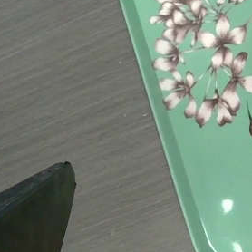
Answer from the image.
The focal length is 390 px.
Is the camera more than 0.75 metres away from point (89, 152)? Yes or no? no
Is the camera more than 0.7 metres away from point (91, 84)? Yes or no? no
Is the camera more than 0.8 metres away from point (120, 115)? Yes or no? no
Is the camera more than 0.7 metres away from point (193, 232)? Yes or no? no
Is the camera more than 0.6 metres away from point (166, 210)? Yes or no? no
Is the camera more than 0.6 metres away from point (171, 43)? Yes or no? no
